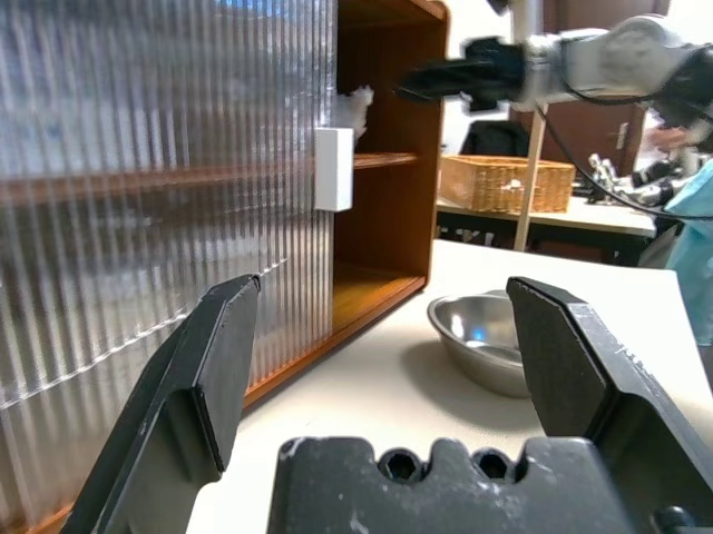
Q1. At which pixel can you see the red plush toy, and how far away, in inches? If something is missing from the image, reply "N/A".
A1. N/A

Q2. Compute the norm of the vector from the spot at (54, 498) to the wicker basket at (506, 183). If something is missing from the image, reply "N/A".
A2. About 44.9 inches

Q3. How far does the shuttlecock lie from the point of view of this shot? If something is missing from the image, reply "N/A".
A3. N/A

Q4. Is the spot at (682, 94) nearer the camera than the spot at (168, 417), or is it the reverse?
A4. The spot at (168, 417)

